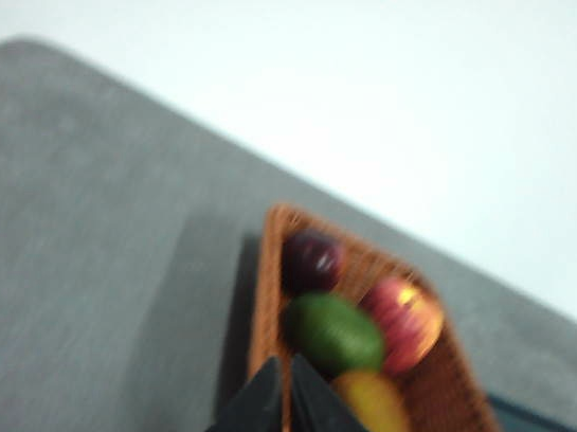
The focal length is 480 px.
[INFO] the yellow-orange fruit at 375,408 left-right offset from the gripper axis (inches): 2.1 to the right
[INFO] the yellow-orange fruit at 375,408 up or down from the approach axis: down
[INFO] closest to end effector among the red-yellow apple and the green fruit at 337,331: green fruit
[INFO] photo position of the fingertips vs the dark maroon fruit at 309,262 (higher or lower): lower
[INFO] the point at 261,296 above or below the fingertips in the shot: above
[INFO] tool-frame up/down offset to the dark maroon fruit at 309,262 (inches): 3.2 down
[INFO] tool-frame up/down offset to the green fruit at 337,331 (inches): 4.1 down
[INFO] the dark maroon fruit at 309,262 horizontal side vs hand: right
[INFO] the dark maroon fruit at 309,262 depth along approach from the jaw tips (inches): 11.1
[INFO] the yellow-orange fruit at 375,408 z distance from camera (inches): 11.8
